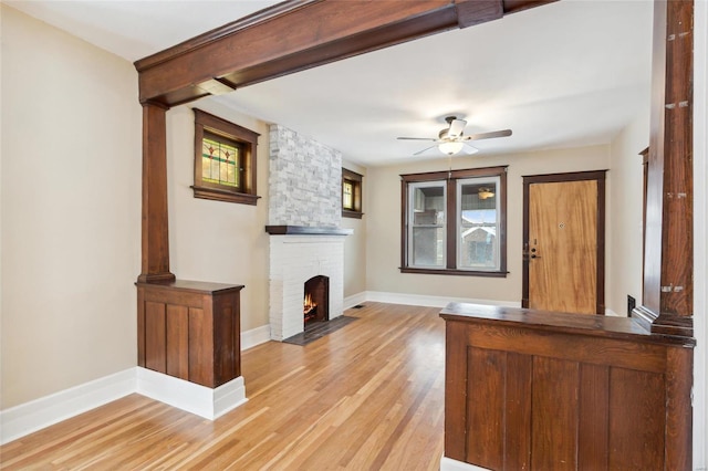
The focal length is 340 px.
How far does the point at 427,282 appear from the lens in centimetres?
619

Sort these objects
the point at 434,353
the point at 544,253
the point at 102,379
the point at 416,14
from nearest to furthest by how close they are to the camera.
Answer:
the point at 416,14
the point at 102,379
the point at 434,353
the point at 544,253

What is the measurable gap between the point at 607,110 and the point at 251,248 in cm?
421

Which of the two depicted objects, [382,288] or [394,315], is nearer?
[394,315]

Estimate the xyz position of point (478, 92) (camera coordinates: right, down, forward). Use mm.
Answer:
(1173, -1351, 3176)

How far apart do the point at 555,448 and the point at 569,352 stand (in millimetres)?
442

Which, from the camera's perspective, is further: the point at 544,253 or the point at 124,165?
the point at 544,253

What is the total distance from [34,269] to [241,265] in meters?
1.80

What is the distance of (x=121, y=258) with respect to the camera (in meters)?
2.65

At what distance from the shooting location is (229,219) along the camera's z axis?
3637 millimetres

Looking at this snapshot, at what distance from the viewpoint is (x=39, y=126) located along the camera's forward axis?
7.25 ft

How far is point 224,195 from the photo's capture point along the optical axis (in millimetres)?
3537

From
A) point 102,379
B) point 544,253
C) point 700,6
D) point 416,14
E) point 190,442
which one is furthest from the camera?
point 544,253

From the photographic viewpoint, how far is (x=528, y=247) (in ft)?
17.9

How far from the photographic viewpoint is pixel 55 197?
229 centimetres

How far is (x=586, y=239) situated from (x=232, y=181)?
5.09 metres

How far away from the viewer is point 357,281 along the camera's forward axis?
641cm

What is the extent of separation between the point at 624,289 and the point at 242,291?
473cm

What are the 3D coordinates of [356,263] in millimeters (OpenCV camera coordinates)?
(52, 535, 6395)

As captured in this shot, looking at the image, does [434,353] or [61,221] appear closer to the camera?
[61,221]

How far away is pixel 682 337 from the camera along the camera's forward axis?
130 centimetres

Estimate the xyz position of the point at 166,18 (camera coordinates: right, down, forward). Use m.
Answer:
(-1.20, -1.39, 2.15)

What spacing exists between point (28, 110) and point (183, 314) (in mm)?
1651
